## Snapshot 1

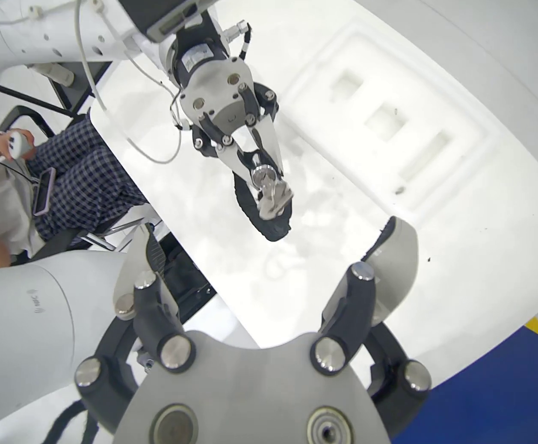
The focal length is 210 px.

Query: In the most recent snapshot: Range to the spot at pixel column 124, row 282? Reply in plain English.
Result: The depth of the spot at pixel column 124, row 282 is 8.5 cm.
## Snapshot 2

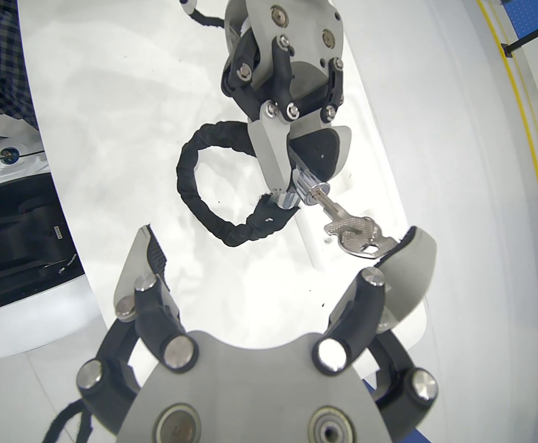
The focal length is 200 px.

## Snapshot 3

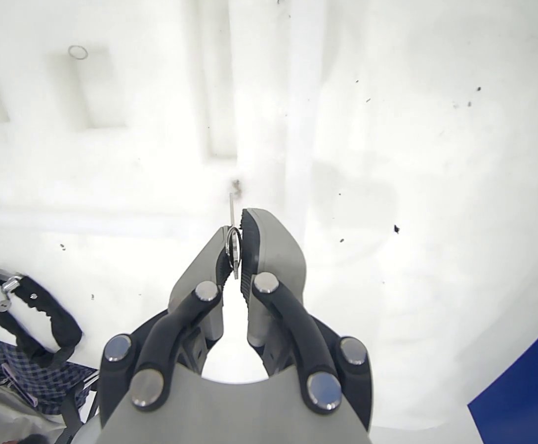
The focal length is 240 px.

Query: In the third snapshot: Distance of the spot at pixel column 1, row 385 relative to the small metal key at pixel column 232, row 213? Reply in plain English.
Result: Taking depth into account, the small metal key at pixel column 232, row 213 and the spot at pixel column 1, row 385 are 99.9 cm apart.
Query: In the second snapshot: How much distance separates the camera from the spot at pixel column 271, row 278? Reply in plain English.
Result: The range from the camera to the spot at pixel column 271, row 278 is 38.4 cm.
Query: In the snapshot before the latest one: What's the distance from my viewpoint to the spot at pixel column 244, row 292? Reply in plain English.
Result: Measured from the camera, the spot at pixel column 244, row 292 is 37.1 cm away.
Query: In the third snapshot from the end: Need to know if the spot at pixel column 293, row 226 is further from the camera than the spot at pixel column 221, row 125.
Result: Yes
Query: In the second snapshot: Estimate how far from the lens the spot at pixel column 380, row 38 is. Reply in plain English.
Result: Looking through the camera, the spot at pixel column 380, row 38 is about 114.1 cm away.
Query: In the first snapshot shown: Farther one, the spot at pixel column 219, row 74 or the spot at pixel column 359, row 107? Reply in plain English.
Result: From the camera's viewpoint, the farther of the spot at pixel column 219, row 74 and the spot at pixel column 359, row 107 is the spot at pixel column 359, row 107.
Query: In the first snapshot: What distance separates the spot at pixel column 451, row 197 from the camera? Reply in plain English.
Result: The spot at pixel column 451, row 197 has a depth from the camera of 34.2 cm.
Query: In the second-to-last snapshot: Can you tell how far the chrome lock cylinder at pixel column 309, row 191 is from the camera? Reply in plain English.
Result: The depth of the chrome lock cylinder at pixel column 309, row 191 is 12.8 cm.
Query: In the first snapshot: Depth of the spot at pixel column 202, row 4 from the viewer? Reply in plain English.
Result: Looking through the camera, the spot at pixel column 202, row 4 is about 11.6 cm away.
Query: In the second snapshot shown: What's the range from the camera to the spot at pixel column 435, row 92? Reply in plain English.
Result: The distance from the camera to the spot at pixel column 435, row 92 is 127.2 cm.
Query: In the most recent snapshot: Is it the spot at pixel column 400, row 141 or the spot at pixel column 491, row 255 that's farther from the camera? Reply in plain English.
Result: Of the spot at pixel column 400, row 141 and the spot at pixel column 491, row 255, the more distant from the viewpoint is the spot at pixel column 491, row 255.
